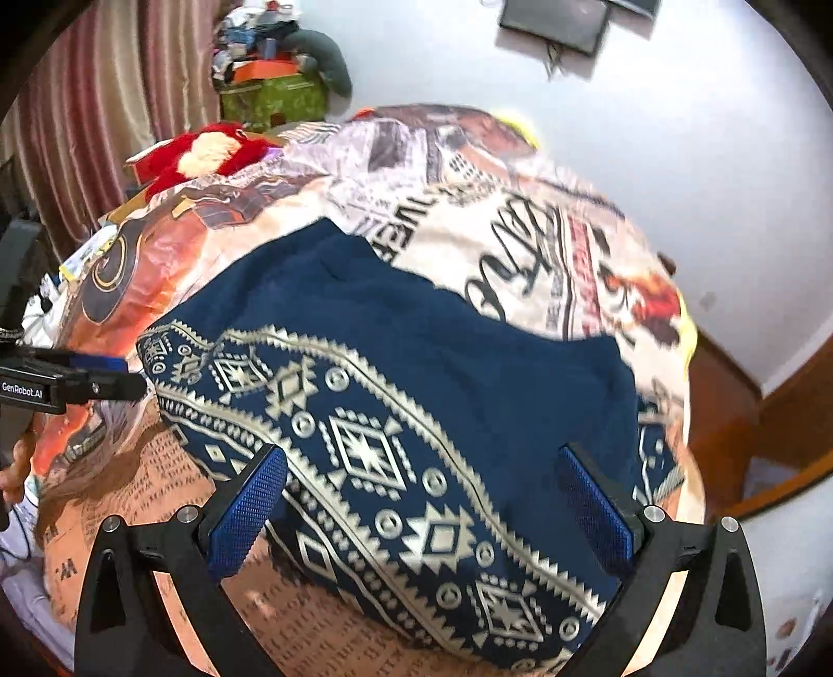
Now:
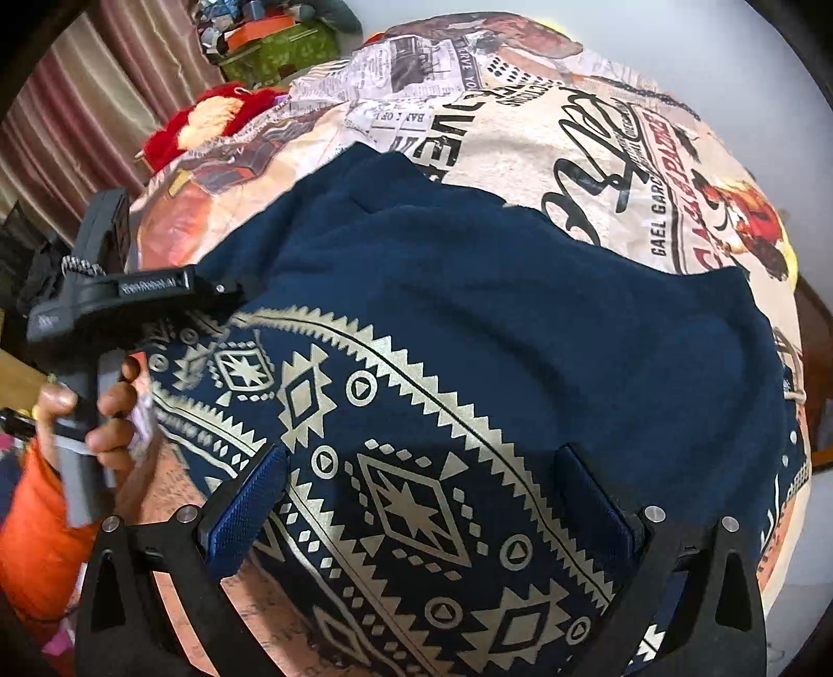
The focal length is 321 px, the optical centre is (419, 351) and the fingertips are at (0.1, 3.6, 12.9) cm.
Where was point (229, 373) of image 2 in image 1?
[228, 378]
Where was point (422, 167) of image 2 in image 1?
[380, 247]
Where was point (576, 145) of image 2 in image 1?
[500, 244]
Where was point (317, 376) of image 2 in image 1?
[305, 372]
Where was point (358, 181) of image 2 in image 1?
[325, 252]
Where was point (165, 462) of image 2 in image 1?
[156, 432]
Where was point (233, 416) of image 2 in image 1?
[231, 406]
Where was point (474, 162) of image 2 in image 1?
[420, 249]
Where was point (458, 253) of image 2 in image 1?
[401, 312]
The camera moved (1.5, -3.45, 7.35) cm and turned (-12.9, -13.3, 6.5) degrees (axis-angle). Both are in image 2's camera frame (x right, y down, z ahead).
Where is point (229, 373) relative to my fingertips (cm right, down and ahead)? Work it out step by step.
Same point in image 1: (228, 378)
Lens distortion: large, but it mostly cancels out here
Without the rotation = (228, 378) rotated by (12.9, 13.3, -6.5) degrees = (318, 322)
Disparity in x = 318 - 229 = 89 px
Pixels from centre = 318 - 419 = -101 px
Depth = (focal length * move right - pixels from centre * move ahead) / disparity = (321 * 1.5 - (-101) * 7.35) / 89 = (481.5 - (-742.35)) / 89 = 1223.85 / 89 = 13.8 cm
Right of the camera: about -9.4 cm
Down from the camera: about 1.1 cm
Offset = (right, down, depth) - fingertips = (-9.4, 1.1, 13.8) - (0.1, 3.6, 12.9) = (-9.5, -2.5, 0.9) cm
Between the fingers? no
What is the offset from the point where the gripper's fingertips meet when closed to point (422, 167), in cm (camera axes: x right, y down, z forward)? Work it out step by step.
Same point in image 1: (380, 247)
Lens distortion: too large to triangulate
Estimated depth: about 25.3 cm
Right of the camera: about 0.3 cm
Down from the camera: about -16.5 cm
Offset = (right, down, depth) - fingertips = (0.3, -16.5, 25.3) - (0.1, 3.6, 12.9) = (0.2, -20.1, 12.4) cm
Between the fingers? no
